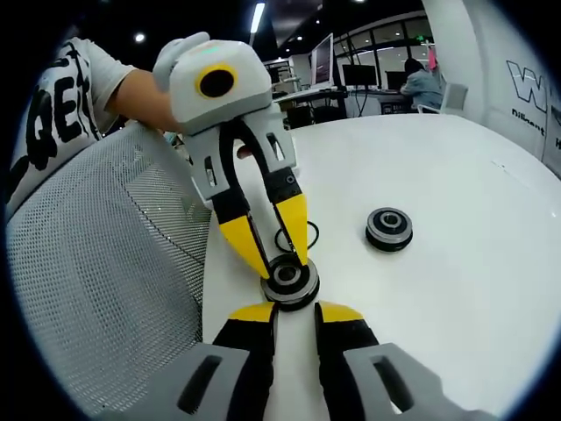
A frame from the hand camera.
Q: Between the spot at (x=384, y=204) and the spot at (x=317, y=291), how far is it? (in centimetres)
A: Around 12.4 cm
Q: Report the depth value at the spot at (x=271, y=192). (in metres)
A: Around 0.125 m
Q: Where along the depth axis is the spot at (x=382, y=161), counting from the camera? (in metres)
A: Around 0.265 m
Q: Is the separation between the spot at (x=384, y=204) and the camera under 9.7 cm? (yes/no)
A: No
